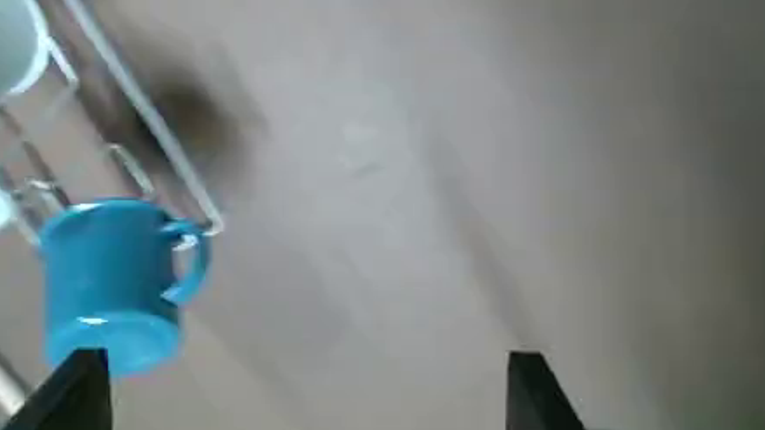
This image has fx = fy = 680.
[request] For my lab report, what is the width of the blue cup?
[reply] 7.6 cm.
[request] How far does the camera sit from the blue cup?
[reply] 32.2 cm.
